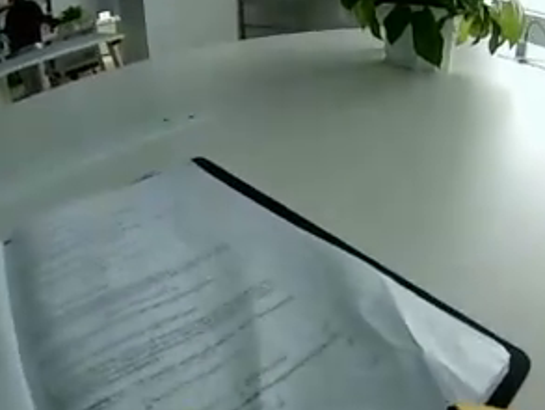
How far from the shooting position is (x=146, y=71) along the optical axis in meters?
0.814

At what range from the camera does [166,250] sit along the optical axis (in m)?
0.239

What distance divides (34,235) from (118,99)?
42.4 cm

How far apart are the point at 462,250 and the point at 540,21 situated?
84.84 inches

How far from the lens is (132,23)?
2.569m

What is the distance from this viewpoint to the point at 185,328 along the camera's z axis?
0.182 m

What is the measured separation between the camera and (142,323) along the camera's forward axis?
0.608 ft

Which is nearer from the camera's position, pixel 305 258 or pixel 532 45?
pixel 305 258

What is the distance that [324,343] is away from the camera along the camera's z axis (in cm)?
16.7

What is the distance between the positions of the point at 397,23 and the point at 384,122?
296 millimetres

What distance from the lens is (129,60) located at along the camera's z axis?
284.4cm

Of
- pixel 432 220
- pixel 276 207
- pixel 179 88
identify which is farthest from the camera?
pixel 179 88

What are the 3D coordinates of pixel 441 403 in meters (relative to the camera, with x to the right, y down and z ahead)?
(0.066, 0.079, 0.131)

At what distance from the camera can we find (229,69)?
73.1 centimetres

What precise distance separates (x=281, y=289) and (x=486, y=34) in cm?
70.9

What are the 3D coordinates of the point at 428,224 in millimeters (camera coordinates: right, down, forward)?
(108, 13, 257)

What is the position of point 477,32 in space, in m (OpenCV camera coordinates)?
(0.387, -0.348, 0.641)

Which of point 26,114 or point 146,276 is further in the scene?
point 26,114

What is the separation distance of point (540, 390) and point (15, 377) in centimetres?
25.9

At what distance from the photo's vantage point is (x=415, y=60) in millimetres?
658

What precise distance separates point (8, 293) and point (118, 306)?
89 mm

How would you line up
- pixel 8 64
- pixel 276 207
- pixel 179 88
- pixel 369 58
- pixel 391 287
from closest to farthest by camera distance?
pixel 391 287 → pixel 276 207 → pixel 179 88 → pixel 369 58 → pixel 8 64

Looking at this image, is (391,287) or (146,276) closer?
(391,287)
